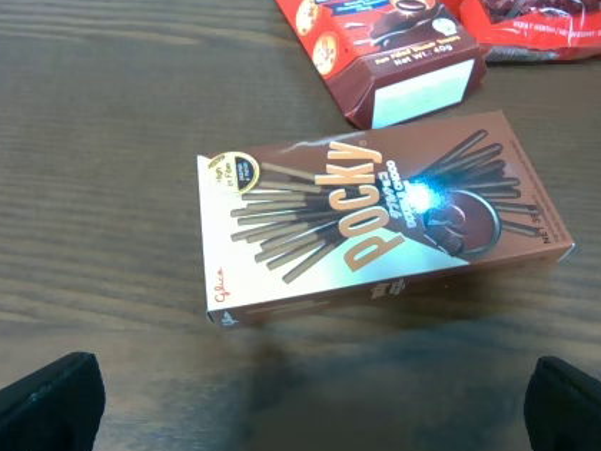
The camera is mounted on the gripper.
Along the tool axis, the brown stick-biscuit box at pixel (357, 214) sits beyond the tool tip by 10cm.
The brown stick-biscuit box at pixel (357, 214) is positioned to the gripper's right.
